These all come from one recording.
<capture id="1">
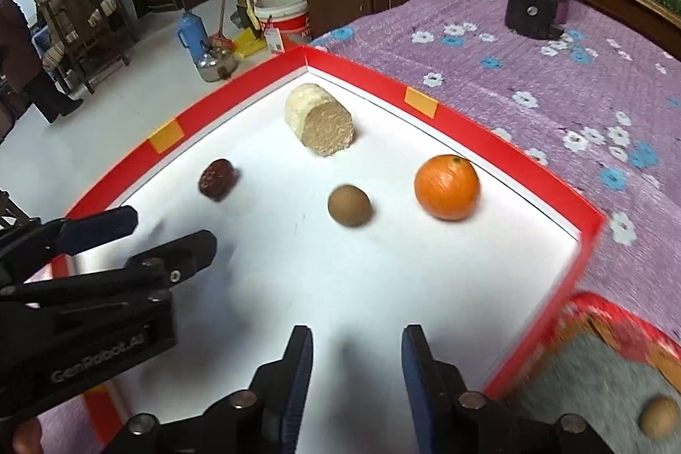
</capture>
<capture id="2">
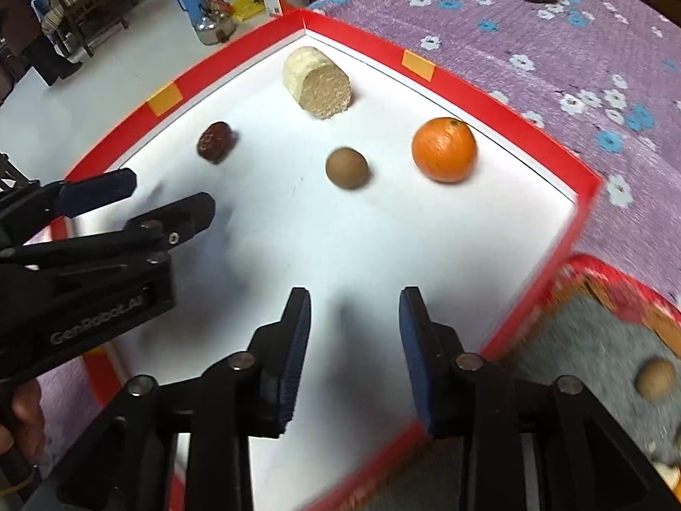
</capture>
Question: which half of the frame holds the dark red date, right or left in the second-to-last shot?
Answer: left

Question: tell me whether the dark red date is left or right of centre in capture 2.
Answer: left

